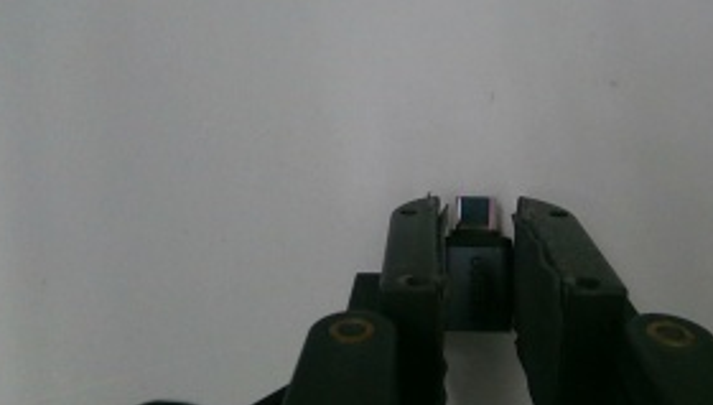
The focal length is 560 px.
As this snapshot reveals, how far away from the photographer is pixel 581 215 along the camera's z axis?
109 mm

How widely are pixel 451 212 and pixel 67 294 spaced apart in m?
0.085

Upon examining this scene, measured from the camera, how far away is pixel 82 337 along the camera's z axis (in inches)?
4.88

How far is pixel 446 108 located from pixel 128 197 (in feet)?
0.236

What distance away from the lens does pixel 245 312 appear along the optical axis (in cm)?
11.9

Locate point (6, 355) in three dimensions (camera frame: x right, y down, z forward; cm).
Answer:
(-7.4, 3.2, 12.6)

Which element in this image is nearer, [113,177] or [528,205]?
[528,205]

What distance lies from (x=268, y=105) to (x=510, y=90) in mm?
53

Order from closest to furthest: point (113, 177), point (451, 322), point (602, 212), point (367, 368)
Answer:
point (367, 368), point (451, 322), point (602, 212), point (113, 177)

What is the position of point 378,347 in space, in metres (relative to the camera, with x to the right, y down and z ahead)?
(0.003, 0.017, 0.067)

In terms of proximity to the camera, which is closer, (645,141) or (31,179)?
(645,141)

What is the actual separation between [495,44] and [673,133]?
0.042 metres

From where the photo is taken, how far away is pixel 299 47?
4.95 inches

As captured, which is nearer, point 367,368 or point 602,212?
point 367,368

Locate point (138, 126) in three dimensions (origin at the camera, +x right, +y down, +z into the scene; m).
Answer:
(-0.048, -0.017, 0.129)

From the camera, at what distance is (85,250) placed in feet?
0.417

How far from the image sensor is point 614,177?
109mm

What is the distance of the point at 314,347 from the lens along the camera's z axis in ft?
0.220

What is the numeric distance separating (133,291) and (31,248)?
0.084ft

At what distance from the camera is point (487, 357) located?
0.105 metres

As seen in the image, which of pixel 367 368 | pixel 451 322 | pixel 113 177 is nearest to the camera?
pixel 367 368

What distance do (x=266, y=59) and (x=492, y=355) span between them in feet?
0.261

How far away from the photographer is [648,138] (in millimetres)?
109
